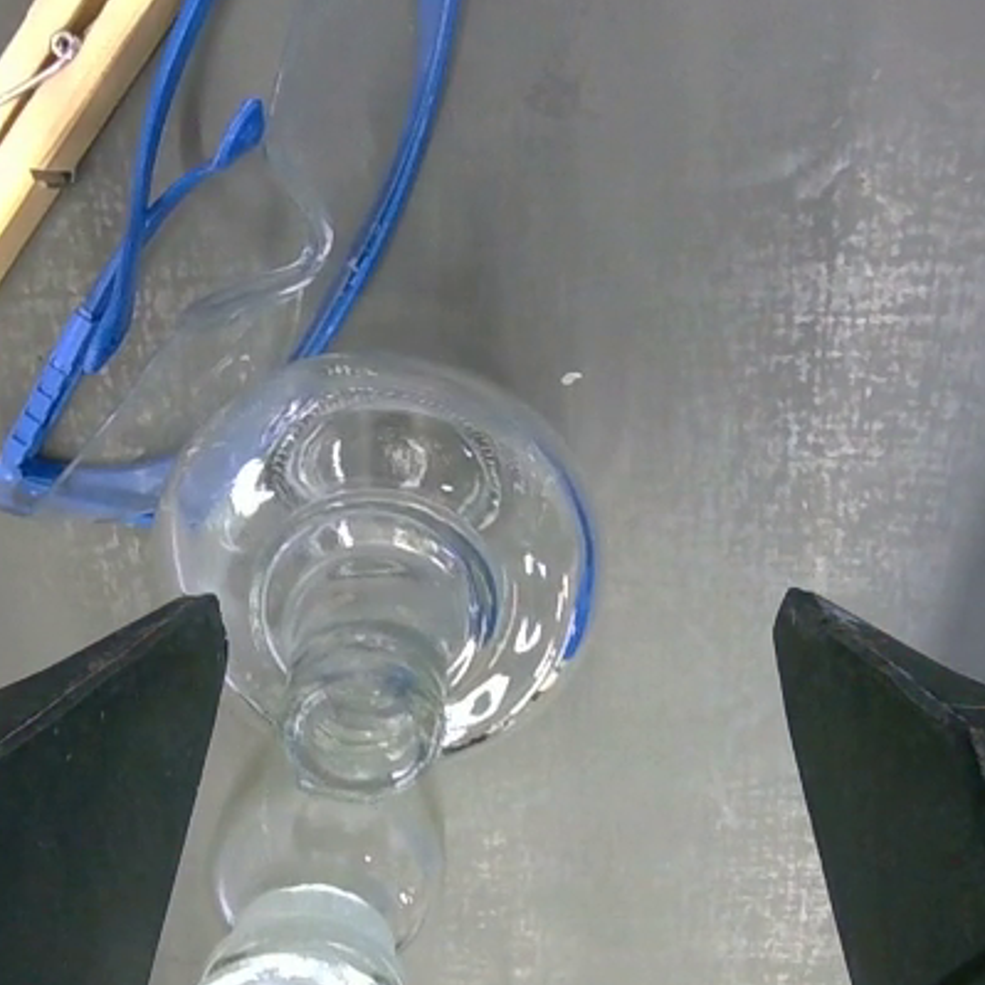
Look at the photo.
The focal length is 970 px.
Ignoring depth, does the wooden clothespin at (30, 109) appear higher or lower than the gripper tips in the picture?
higher
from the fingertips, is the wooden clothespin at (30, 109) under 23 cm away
yes
